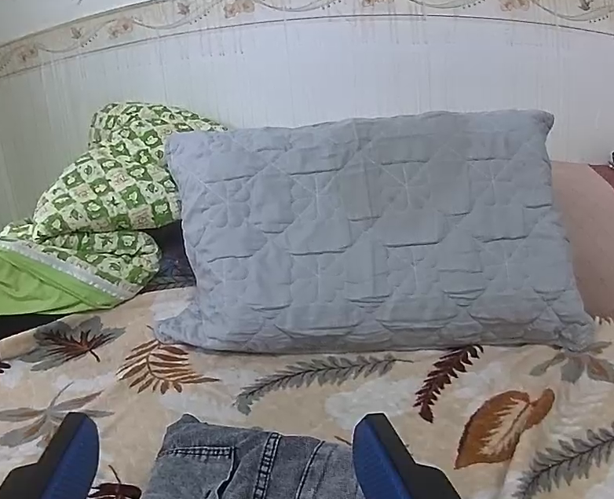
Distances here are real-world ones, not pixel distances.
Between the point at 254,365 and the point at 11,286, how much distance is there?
1.437ft

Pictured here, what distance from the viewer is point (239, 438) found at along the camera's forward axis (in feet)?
1.438

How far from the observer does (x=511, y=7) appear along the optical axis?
885 mm

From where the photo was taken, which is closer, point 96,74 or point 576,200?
point 576,200

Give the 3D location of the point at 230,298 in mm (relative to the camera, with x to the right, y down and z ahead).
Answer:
(-110, 70, 690)

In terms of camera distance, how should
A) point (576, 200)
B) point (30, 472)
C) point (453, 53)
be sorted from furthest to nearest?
point (453, 53) > point (576, 200) > point (30, 472)

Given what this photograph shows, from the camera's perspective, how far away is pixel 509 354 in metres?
0.672

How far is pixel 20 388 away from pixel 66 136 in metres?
0.788

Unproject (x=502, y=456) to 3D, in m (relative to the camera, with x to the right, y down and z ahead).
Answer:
(0.237, 0.231, 0.494)

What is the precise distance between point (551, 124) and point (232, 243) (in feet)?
2.012

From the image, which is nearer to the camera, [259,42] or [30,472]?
[30,472]

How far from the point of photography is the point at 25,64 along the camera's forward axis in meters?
1.089

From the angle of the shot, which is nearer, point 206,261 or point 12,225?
point 206,261

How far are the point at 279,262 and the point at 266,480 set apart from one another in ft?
1.181

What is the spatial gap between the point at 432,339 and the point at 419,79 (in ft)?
1.907

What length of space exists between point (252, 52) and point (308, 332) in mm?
664

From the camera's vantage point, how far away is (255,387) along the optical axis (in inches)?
24.53

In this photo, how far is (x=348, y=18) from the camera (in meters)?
0.955

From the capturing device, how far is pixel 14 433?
0.507 metres

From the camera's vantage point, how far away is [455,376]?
63.3 centimetres

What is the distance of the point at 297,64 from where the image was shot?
3.308 feet

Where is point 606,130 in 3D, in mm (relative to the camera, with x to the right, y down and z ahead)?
(701, -279, 937)

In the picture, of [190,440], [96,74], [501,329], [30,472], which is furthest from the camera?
[96,74]
